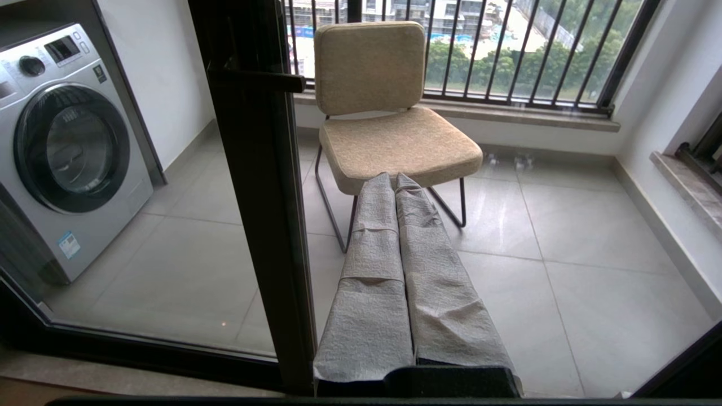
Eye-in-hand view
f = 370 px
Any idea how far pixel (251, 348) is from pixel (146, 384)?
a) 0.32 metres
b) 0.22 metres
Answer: a
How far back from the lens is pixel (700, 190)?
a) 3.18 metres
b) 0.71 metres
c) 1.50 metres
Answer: c
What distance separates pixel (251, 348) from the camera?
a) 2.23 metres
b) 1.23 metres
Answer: b
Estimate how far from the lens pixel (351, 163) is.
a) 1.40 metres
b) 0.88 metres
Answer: a
